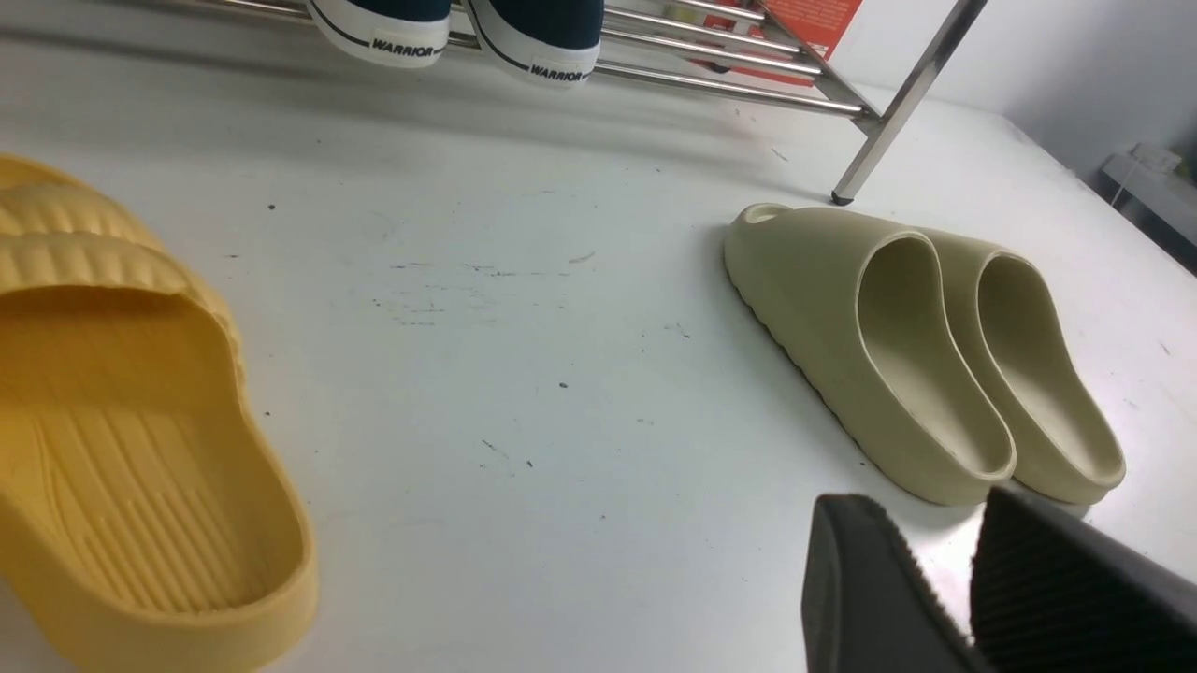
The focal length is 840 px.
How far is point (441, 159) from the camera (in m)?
0.527
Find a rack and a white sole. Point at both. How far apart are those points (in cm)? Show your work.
Rack: at (733, 50), depth ≈ 73.9 cm
White sole: at (396, 43), depth ≈ 42.9 cm
Offset across the image ≈ 24.3 cm
Depth offset = 73.9 - 42.9 = 31.0 cm
Total distance = √(offset across the image² + depth offset²) = √(24.3² + 31.0²) = 39.4 cm
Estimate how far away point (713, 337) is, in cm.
49.8
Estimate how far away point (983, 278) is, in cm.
56.1
